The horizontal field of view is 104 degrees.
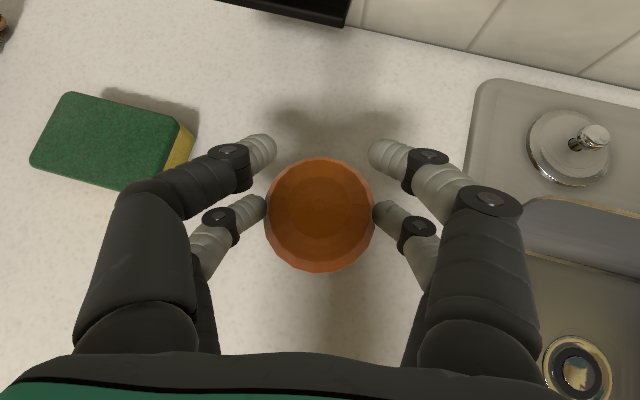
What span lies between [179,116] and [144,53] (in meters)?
0.077

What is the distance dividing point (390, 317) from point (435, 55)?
0.770ft

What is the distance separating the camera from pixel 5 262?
200mm

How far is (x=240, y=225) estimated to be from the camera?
13.0 centimetres

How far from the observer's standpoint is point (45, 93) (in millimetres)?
230

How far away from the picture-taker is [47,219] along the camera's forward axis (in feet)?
0.678

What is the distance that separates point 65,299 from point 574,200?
1.352 feet

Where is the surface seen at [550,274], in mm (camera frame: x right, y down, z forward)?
(328, 106, 358)

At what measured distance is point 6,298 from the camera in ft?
0.638

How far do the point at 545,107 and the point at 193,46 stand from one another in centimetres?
32.5

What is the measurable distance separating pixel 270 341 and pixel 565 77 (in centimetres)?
34.2

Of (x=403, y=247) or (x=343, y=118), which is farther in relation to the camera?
(x=343, y=118)

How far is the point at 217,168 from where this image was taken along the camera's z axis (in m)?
0.092

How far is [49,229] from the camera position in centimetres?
20.5

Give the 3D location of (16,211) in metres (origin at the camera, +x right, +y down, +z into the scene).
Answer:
(-0.251, 0.009, 0.208)

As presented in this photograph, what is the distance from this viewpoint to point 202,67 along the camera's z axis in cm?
23.4

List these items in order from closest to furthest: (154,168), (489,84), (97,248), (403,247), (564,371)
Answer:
(403,247) → (154,168) → (97,248) → (489,84) → (564,371)

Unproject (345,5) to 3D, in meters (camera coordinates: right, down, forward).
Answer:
(0.014, -0.107, 0.138)

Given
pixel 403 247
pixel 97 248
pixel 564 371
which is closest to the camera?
pixel 403 247

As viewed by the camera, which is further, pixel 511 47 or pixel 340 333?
pixel 511 47

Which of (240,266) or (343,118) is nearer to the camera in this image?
(240,266)

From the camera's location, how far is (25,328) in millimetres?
190

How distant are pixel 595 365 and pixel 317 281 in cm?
42.3
